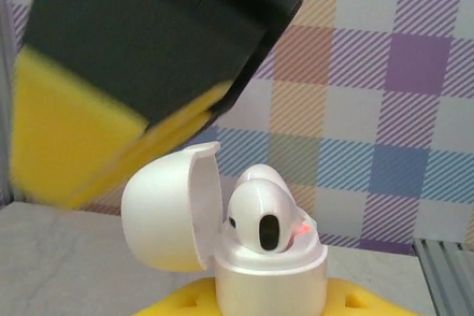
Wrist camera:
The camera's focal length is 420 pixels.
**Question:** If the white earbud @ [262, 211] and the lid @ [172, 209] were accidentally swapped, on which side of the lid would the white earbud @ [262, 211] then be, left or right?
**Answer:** left

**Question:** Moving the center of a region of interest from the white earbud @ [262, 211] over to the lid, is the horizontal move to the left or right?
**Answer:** left

